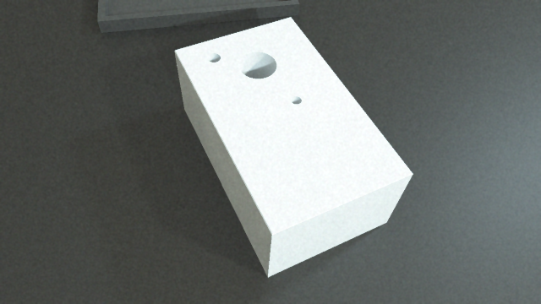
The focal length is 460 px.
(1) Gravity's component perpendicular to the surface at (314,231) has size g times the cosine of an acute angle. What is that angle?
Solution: around 90 degrees
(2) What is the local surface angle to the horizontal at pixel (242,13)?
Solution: around 90 degrees
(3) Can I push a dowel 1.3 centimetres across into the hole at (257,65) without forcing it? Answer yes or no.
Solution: yes
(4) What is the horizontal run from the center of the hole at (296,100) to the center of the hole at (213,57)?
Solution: around 6.0 centimetres
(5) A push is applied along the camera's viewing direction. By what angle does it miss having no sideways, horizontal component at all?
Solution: around 35 degrees
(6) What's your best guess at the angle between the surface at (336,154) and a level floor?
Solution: around 0 degrees
